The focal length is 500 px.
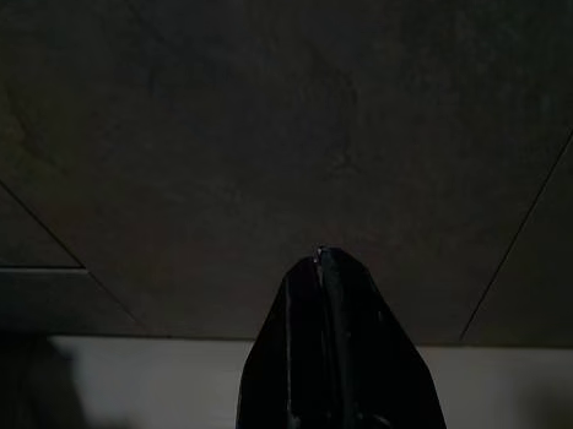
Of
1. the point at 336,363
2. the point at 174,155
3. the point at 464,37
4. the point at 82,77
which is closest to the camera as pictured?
the point at 336,363

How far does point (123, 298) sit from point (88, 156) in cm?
29.5

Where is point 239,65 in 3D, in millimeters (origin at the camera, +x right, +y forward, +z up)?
(-31, 318, 97)

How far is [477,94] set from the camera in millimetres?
329

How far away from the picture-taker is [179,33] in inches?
11.79

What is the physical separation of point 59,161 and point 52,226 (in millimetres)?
114

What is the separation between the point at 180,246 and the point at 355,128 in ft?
0.812

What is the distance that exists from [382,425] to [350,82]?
0.940 ft

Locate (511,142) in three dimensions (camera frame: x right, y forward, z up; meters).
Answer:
(0.166, 0.365, 0.053)

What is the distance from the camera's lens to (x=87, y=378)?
831 millimetres

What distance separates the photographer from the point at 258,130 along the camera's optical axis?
1.204 feet

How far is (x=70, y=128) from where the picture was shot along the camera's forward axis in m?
0.377

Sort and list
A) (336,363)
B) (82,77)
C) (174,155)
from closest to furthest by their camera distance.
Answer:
(336,363) → (82,77) → (174,155)

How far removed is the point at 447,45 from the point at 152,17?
17.9 cm

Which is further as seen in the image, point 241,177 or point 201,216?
point 201,216

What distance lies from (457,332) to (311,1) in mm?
534

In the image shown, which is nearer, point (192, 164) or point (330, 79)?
point (330, 79)

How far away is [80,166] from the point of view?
0.416 meters

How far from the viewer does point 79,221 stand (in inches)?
19.19

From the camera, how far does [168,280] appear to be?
587 mm

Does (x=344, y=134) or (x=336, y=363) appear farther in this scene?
(x=344, y=134)

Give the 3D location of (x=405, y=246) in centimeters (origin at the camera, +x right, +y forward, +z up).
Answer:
(11.7, 49.3, -3.2)

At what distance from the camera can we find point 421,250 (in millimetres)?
495
